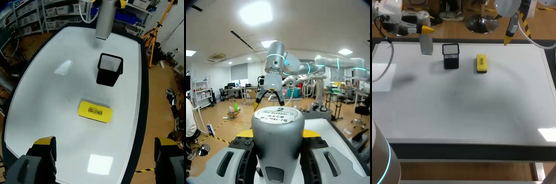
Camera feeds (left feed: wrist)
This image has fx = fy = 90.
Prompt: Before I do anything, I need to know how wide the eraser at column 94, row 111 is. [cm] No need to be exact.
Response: roughly 5 centimetres

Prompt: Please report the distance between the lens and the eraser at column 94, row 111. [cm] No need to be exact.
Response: roughly 28 centimetres

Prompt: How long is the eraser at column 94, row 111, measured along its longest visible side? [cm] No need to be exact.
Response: roughly 11 centimetres

